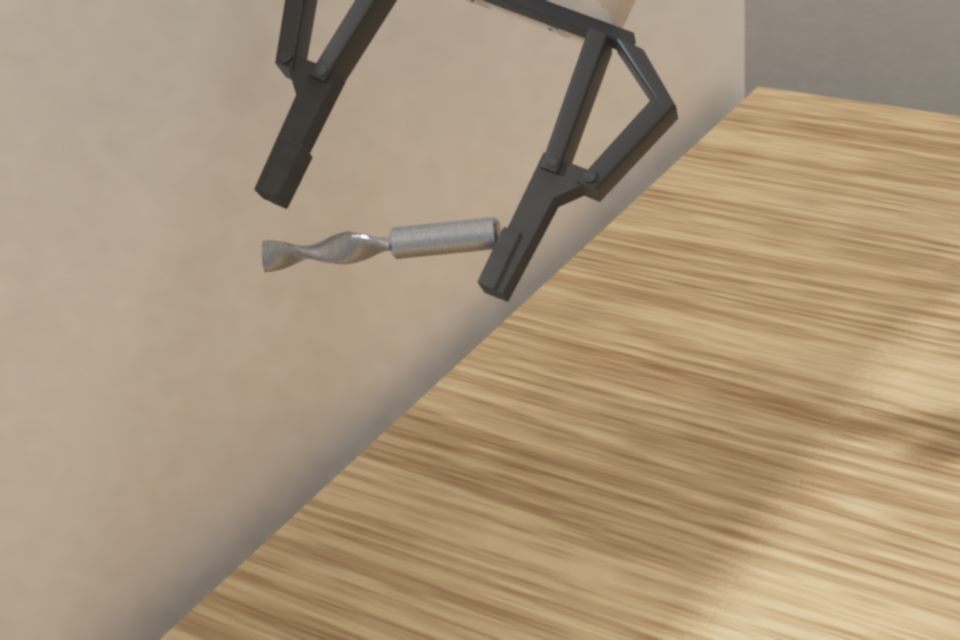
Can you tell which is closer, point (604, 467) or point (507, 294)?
point (507, 294)

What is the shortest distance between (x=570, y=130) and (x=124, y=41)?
164mm

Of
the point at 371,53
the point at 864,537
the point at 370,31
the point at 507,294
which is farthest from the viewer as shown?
the point at 371,53

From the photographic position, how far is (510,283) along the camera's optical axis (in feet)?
1.860

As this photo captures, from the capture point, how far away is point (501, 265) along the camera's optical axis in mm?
565

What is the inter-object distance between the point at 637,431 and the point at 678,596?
0.116 m

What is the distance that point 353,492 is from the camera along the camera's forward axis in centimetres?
72.1

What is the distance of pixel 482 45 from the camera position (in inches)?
31.11

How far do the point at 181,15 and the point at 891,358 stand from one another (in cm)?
37.8

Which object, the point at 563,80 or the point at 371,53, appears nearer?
the point at 371,53

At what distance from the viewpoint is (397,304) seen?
774 mm

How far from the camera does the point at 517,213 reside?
571 millimetres

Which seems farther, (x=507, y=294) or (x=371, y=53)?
(x=371, y=53)

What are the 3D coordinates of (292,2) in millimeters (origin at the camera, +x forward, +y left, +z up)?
(605, 70, 119)

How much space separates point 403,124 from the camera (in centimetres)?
74.6

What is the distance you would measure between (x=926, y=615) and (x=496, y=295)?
212 millimetres

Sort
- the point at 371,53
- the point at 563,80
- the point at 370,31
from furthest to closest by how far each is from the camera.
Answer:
the point at 563,80 > the point at 371,53 > the point at 370,31

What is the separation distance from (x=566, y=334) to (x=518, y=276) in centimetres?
25.1

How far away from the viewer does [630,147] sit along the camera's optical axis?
1.859ft

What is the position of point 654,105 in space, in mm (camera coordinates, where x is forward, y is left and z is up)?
(569, -62, 76)

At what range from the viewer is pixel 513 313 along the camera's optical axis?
0.843 meters

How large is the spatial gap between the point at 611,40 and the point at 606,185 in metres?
0.055

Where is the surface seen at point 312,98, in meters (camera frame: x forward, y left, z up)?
(0.596, 0.062, 0.082)
